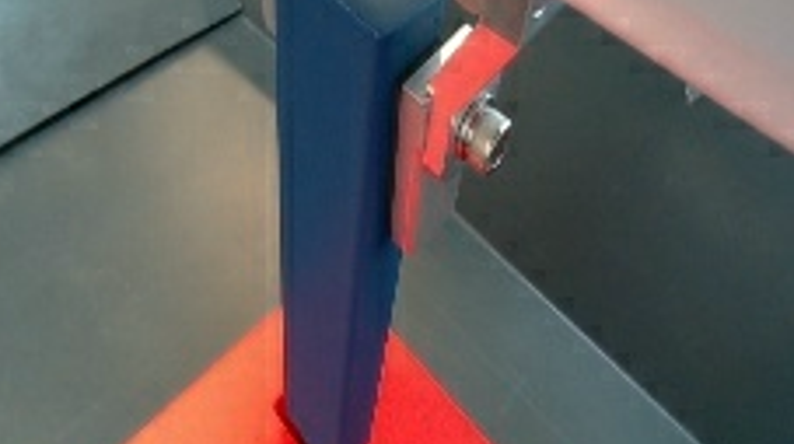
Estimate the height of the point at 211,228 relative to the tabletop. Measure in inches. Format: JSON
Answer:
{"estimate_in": 0.0}
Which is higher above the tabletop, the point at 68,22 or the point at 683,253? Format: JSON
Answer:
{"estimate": "point at 683,253"}
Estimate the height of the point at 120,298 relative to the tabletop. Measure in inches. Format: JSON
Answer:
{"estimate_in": 0.0}
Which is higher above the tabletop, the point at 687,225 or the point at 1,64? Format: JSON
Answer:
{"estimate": "point at 687,225"}
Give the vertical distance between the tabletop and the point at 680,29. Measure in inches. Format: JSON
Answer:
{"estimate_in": 9.0}
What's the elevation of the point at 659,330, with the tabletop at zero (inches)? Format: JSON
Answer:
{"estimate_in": 1.1}
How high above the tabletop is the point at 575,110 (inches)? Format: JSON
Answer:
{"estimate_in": 3.2}
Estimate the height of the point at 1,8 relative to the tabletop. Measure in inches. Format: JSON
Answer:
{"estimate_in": 1.8}
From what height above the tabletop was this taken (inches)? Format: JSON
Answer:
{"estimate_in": 10.4}
